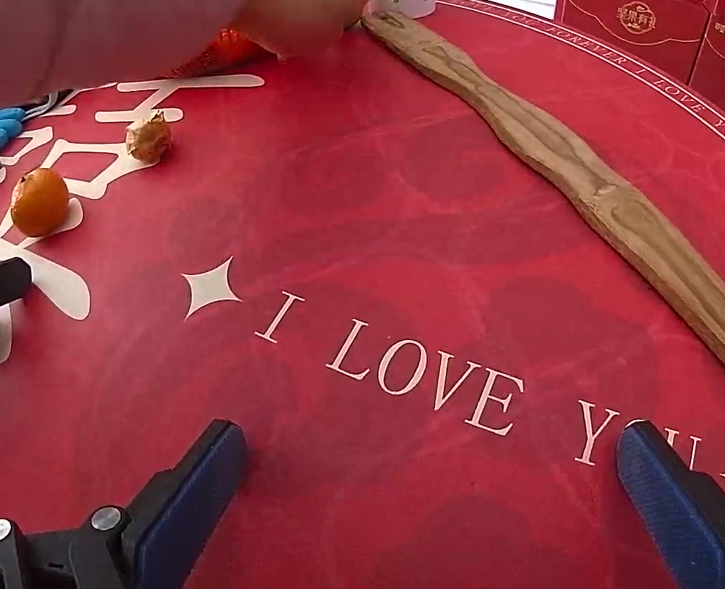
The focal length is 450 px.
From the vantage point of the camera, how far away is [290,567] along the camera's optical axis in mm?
98

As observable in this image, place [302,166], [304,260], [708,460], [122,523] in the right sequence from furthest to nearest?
[302,166]
[304,260]
[708,460]
[122,523]

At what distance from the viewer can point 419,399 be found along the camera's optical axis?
12.0 centimetres

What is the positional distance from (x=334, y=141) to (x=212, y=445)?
14.2 cm

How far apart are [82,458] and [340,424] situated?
0.299 ft

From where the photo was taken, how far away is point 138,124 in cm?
19.0

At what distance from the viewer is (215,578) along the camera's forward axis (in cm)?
9.7

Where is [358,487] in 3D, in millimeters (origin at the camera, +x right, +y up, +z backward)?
(-2, -50, -108)

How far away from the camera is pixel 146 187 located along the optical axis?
196 millimetres

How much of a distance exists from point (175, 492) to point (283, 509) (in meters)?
0.035

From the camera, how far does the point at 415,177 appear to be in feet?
0.566

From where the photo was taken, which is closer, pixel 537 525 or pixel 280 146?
pixel 537 525

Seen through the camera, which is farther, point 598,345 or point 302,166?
point 302,166

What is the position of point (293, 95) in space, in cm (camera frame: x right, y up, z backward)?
(-4.0, 10.7, -22.5)

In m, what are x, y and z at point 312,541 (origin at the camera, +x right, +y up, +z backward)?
(-0.015, -0.063, -0.101)

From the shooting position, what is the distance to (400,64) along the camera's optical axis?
0.233m

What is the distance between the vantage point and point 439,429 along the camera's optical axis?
114 mm

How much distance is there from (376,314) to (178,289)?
0.075m

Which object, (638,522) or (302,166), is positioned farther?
(302,166)

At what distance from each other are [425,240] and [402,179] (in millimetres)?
34

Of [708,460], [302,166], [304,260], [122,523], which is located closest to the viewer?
[122,523]

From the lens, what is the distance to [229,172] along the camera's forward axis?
0.191 m

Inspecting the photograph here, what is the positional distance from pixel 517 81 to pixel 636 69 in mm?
95
